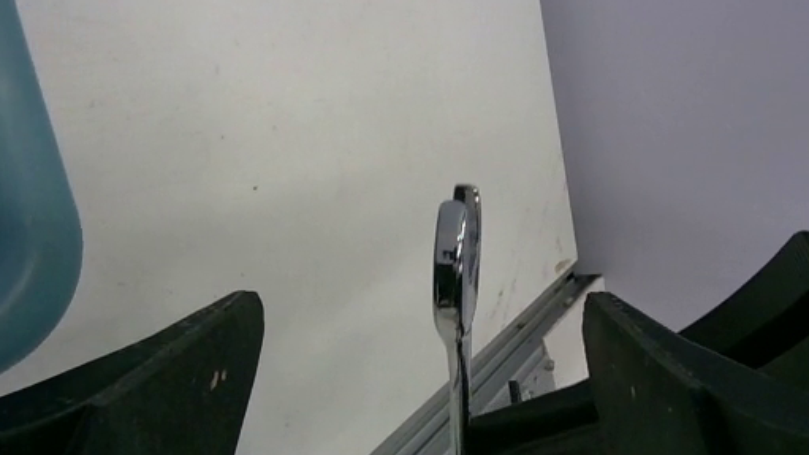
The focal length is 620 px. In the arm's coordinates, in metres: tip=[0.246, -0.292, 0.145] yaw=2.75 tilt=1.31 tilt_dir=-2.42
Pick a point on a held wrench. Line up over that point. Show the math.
Held wrench: at (453, 263)
Spot straight below the gripper: (420, 304)
Error right in the picture ~ 0.001 m
Error up in the picture ~ 0.009 m
Picture right, in the arm's axes = (cos(yaw), sin(yaw)) = (cos(2.75), sin(2.75)) = (-0.924, 0.382)
Picture up, in the arm's axes = (-sin(yaw), cos(yaw)) = (-0.382, -0.924)
Move = error right * picture right + error up * picture up = 0.001 * (-0.924, 0.382) + 0.009 * (-0.382, -0.924) = (-0.004, -0.008) m
New position = tip + move = (0.246, -0.292) + (-0.004, -0.008) = (0.242, -0.300) m
Length of the move = sqrt((-0.004)**2 + (-0.008)**2) = 0.009 m
Already lined up (within 0.02 m)? 0.009 < 0.02, so yes
